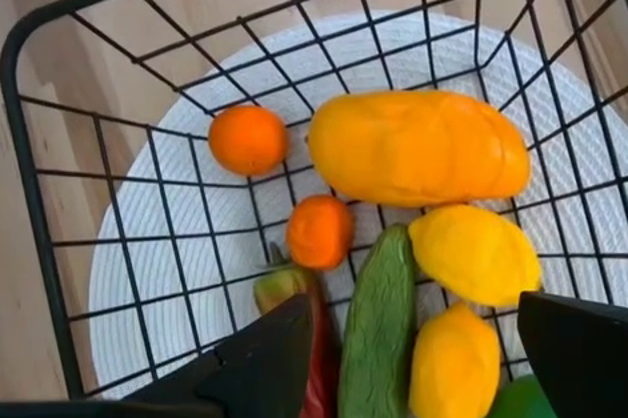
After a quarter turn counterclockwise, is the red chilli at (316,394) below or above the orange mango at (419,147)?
Below.
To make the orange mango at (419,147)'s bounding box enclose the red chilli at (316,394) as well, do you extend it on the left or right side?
Left.
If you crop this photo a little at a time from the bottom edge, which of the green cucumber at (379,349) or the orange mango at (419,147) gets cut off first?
The green cucumber.
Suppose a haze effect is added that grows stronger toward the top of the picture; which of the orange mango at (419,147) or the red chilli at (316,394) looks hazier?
The orange mango.
